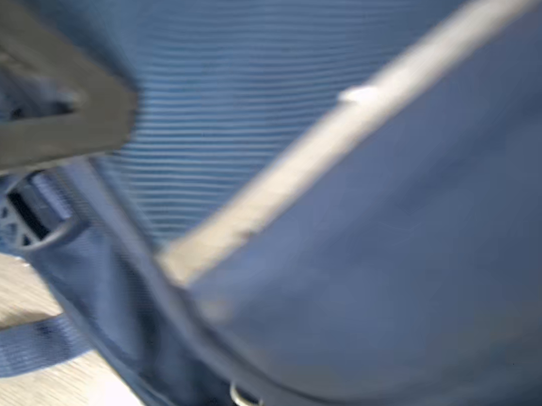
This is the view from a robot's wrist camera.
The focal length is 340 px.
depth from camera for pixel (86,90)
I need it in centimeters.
7.6

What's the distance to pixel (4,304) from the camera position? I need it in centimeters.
19.1

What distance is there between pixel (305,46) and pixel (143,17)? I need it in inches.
1.7

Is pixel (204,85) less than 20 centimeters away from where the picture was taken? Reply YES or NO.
YES

